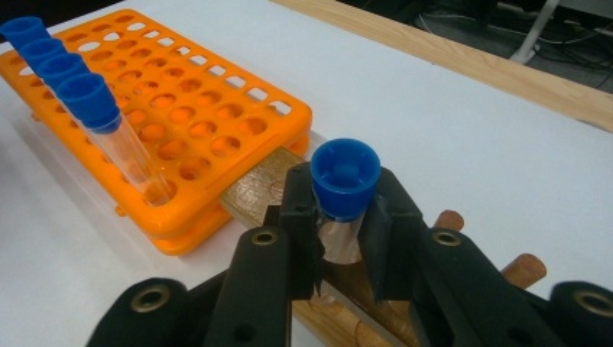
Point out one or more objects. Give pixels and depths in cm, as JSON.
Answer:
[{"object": "blue-capped test tube", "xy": [343, 180], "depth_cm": 8.6}]

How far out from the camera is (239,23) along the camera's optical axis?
0.385 meters

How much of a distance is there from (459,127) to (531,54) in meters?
1.516

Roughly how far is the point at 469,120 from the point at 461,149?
37mm

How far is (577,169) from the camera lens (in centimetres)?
23.2

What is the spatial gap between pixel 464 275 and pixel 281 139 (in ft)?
0.484

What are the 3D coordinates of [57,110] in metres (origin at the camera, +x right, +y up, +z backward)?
(-0.168, 0.042, -0.211)

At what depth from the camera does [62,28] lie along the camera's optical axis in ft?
1.261

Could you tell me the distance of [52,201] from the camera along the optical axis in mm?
221

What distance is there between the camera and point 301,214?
74 millimetres

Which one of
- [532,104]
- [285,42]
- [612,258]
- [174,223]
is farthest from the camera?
[285,42]

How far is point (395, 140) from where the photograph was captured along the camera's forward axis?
25.4 cm

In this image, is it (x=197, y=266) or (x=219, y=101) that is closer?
(x=197, y=266)

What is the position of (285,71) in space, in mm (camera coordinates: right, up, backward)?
(-21, 103, -319)

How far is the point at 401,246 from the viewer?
75 millimetres

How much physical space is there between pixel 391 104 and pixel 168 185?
0.201 meters

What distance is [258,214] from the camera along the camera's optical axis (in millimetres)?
103
